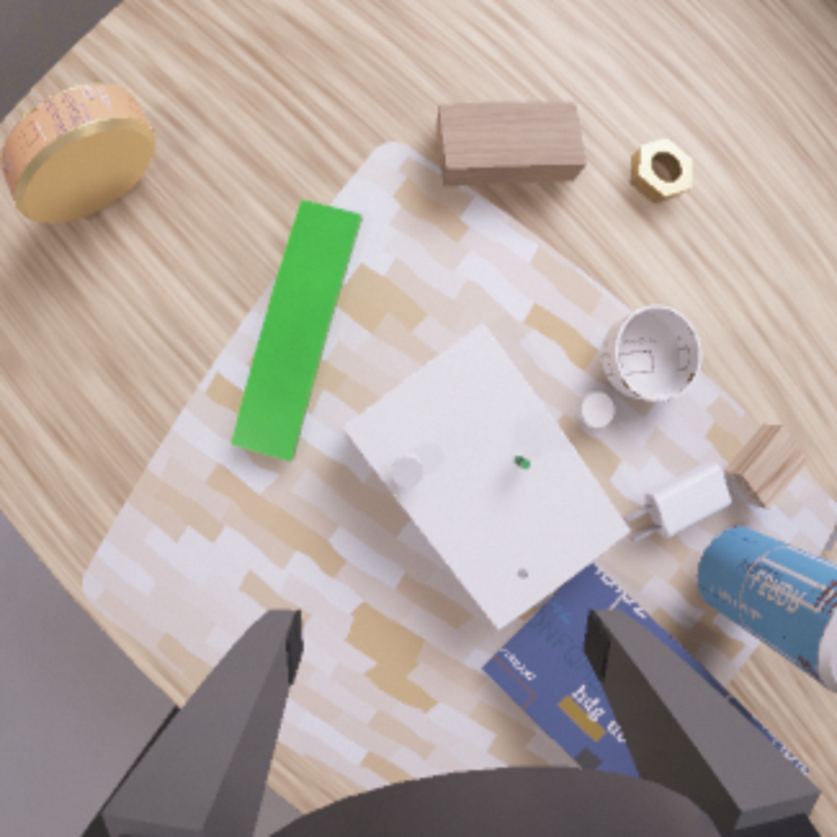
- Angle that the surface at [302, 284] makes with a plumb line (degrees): 90
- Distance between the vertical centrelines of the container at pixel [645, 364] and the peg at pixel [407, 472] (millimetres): 144
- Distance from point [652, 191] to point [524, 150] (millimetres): 82
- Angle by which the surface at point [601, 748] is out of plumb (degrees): 66
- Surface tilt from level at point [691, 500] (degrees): 1
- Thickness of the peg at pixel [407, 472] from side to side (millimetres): 14
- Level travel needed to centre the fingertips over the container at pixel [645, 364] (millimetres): 146
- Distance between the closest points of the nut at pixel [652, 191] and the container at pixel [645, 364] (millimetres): 67
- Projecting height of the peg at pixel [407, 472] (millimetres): 22
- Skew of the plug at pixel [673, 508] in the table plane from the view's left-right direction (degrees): 24
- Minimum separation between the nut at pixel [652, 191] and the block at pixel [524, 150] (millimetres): 35
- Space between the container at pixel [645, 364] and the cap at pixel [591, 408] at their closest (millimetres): 8
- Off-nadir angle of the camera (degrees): 2
